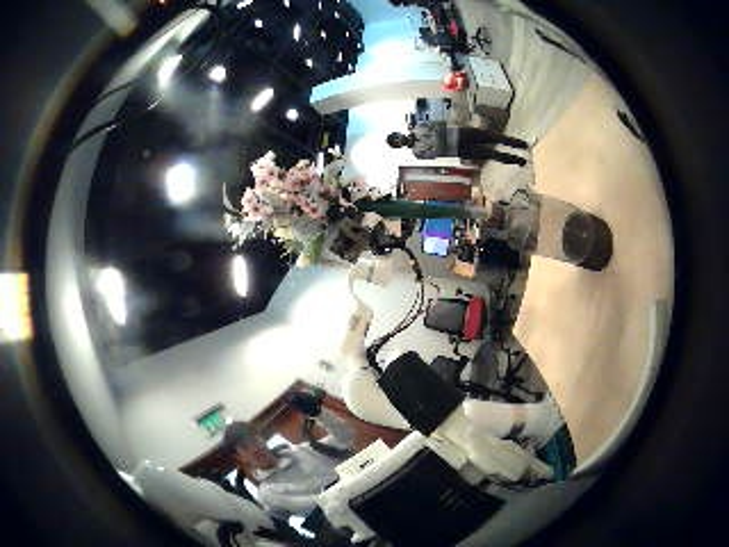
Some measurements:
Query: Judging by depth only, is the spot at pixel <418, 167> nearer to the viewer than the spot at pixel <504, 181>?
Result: No.
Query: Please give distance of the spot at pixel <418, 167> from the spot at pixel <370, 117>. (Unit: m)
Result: 1.84
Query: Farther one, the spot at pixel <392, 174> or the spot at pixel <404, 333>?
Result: spot at pixel <392, 174>
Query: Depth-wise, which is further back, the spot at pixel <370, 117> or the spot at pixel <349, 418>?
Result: spot at pixel <370, 117>
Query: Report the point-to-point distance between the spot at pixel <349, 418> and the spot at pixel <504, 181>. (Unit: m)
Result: 3.52
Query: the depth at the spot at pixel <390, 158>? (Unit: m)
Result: 3.70
